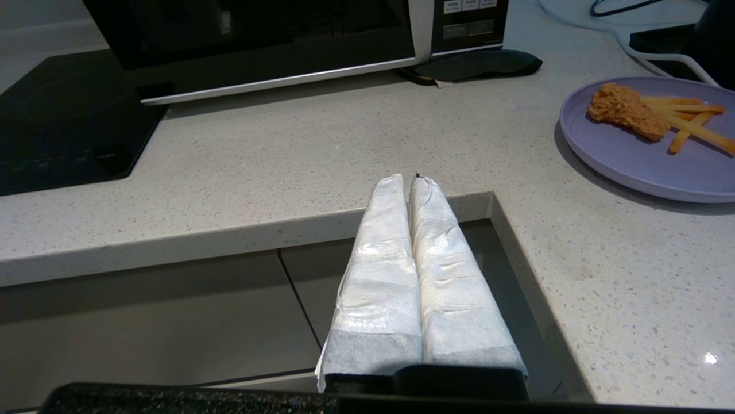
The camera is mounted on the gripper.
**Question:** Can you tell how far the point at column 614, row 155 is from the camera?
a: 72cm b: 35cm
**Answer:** b: 35cm

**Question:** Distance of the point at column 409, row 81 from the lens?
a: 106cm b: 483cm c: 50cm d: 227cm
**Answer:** c: 50cm

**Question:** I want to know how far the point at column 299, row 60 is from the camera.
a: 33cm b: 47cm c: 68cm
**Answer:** b: 47cm

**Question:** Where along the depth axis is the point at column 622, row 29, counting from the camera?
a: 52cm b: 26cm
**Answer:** a: 52cm

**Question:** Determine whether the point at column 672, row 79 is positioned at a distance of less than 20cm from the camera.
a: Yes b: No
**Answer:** b: No

